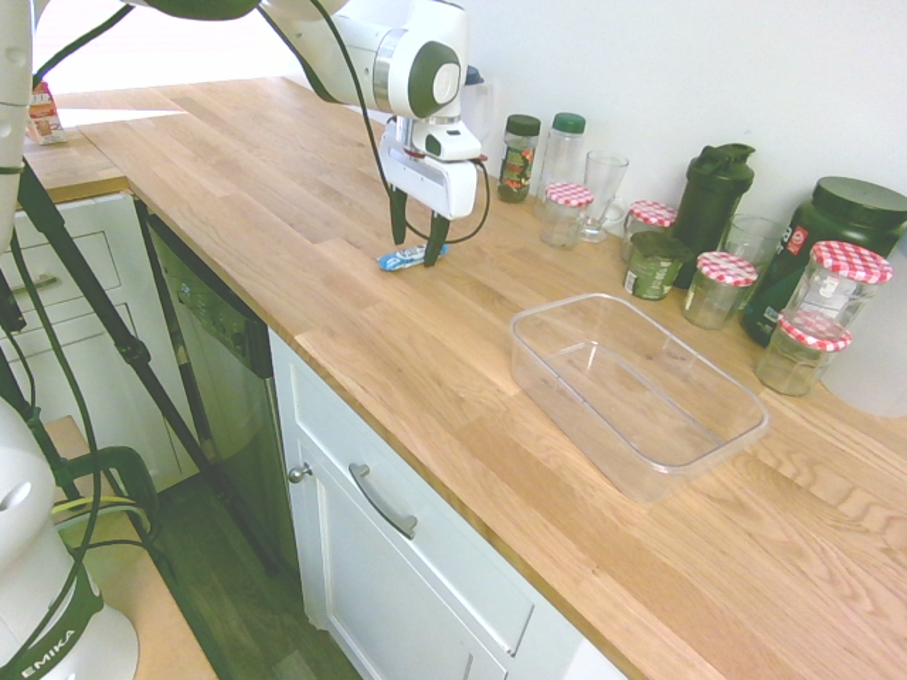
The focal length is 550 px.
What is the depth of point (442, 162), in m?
0.723
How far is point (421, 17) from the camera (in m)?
0.649
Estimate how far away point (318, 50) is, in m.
0.623
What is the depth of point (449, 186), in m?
0.735
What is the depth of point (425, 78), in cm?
62.3
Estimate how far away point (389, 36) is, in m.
0.625
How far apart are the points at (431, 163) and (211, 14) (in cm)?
46.1
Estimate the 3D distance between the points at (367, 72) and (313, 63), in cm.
6.4
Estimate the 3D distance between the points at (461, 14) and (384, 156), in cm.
23.8
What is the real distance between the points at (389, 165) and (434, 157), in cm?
13.7
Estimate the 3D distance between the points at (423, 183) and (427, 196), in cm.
1.9
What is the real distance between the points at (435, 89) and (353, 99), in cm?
10.4
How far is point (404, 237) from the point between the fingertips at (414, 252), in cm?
4.1
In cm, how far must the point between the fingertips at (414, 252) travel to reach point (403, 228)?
4.6
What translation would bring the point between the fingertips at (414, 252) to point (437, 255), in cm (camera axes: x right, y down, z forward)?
3.7, 1.0, -3.8
